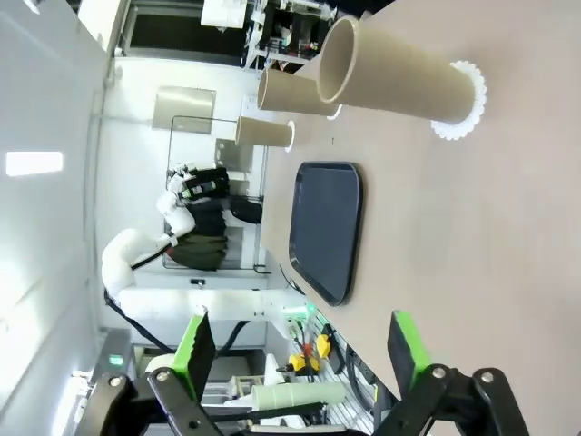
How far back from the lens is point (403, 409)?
about 0.078 meters
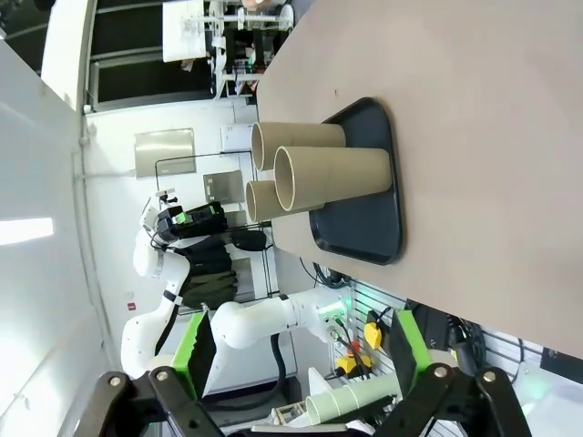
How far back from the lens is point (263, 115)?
about 1.060 meters
